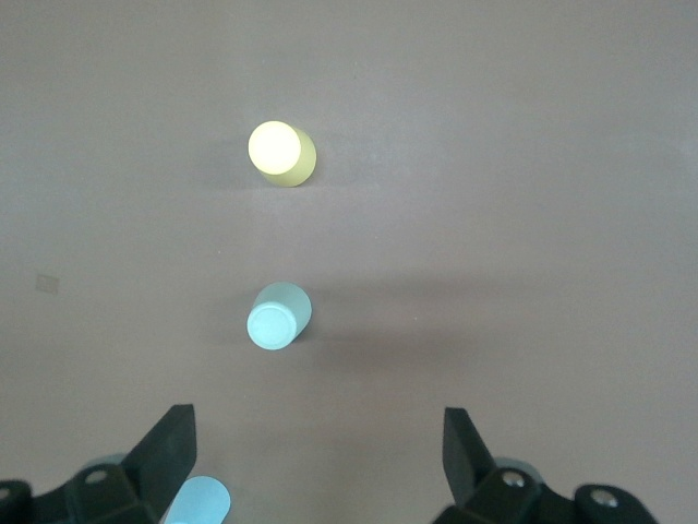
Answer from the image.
Query: Estimate the distance between the fingertips and the blue cup @ [279, 316]. Measure in cm. Leave out the unit.
Result: 31.5
